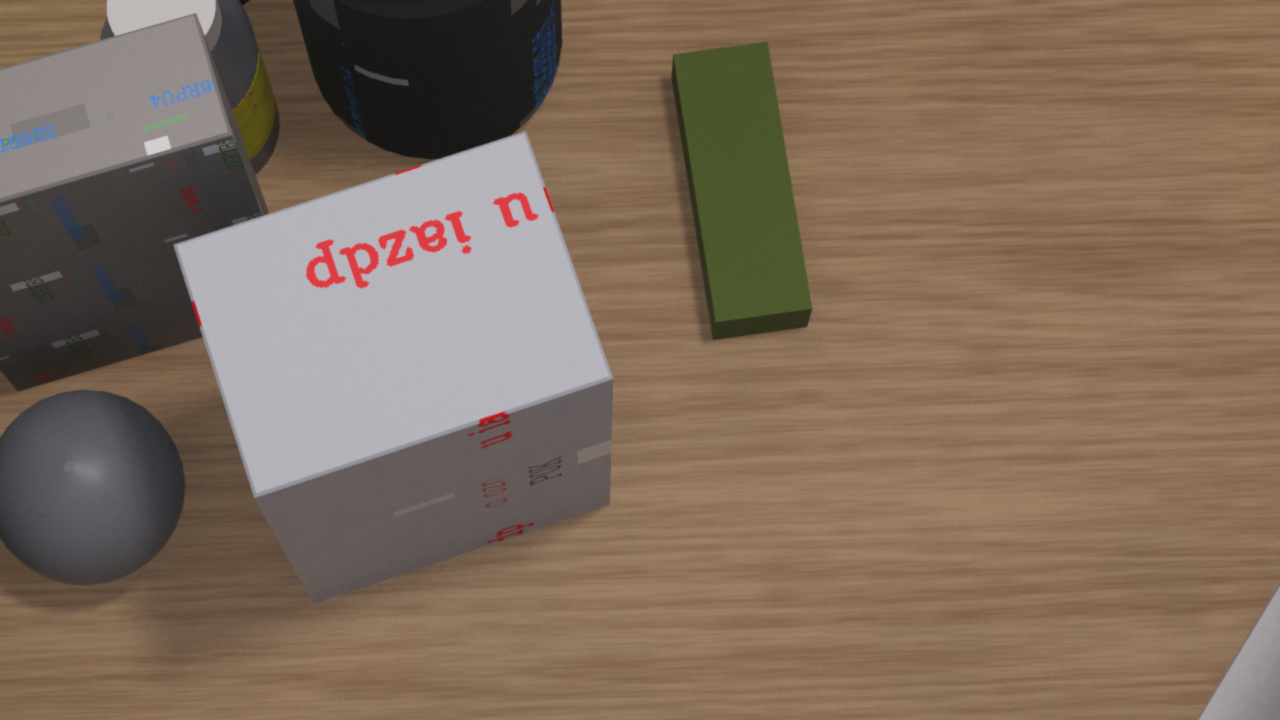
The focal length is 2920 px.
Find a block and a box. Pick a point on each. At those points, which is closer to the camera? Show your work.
Block: at (740, 191), depth ≈ 88.0 cm
Box: at (407, 366), depth ≈ 72.4 cm
Compare the depths: 72.4 < 88.0
Closer to the camera: box
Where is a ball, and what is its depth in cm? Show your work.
Pixel: (88, 487)
Edge pixels: (93, 391), (93, 584)
Apparent size = 584 - 391 = 193 px
Physical size ≈ 5.5 cm
Distance = focal length × physical size / apparent size = 2920 × 5.5 / 193 = 83.2 cm
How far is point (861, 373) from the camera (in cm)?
88.9
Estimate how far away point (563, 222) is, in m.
0.899
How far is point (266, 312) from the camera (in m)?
0.727
